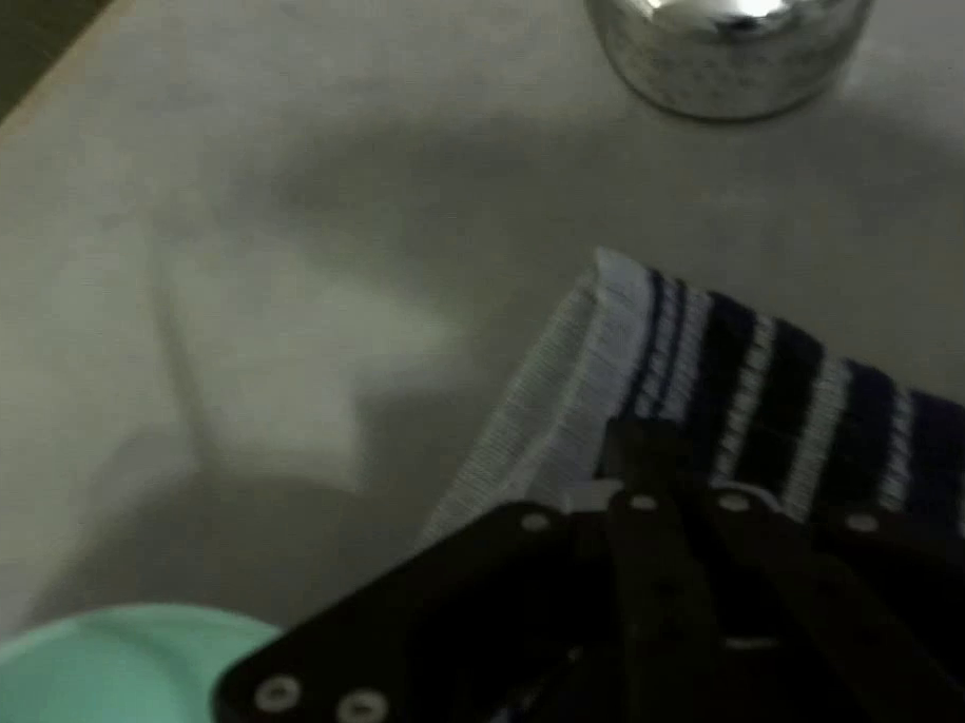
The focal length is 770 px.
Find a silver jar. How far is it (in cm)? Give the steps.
Location: (739, 63)
Endpoints: (609, 61), (845, 61)
Span in the image = 845 − 609 = 236 px
Actual span ≈ 7.2 cm
Depth = focal length × actual span / span in the image = 770 × 7.2 / 236 = 23.5 cm
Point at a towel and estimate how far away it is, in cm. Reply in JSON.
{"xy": [888, 447], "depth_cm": 19.1}
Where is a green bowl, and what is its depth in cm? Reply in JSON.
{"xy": [107, 686], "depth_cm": 18.6}
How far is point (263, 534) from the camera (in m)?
0.234
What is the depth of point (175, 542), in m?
0.238
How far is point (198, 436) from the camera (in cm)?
24.8
